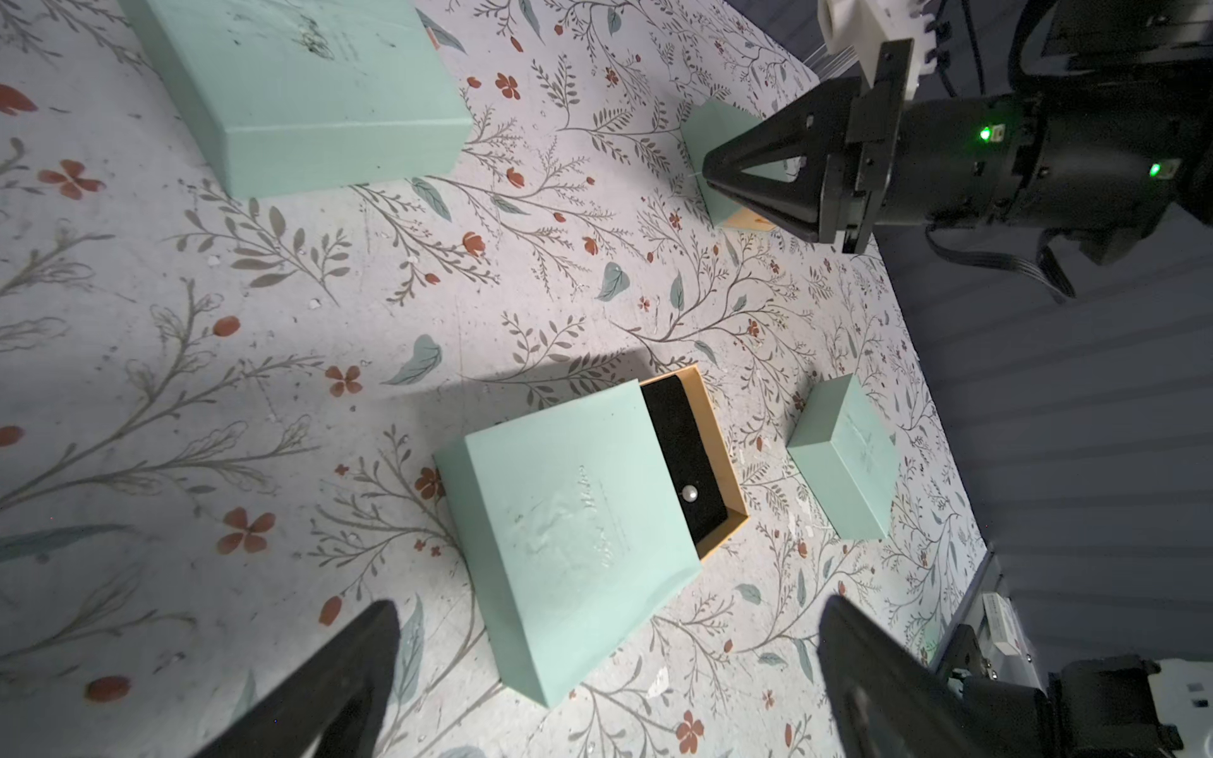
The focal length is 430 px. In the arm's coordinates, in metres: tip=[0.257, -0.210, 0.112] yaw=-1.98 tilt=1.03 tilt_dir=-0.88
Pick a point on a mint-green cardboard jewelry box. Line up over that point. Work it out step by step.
Mint-green cardboard jewelry box: pixel (566, 511)
Spot straight below the gripper: (453, 599)
Error right in the image ≈ 0.027 m
Error up in the image ≈ 0.029 m
Image right, in the arm's axes = (cos(yaw), sin(yaw)) = (cos(-1.98), sin(-1.98)) = (-0.398, -0.917)
Image up, in the arm's axes = (-sin(yaw), cos(yaw)) = (0.917, -0.398)
Move = error right × image right + error up × image up = 0.027 × (-0.398, -0.917) + 0.029 × (0.917, -0.398) = (0.016, -0.036) m
Goal = tip + move = (0.257, -0.210) + (0.016, -0.036) = (0.273, -0.246) m
Length of the move = √(0.016² + (-0.036)²) = 0.039 m
Lined up already (within 0.02 m)? 0.039 ≥ 0.02, so no
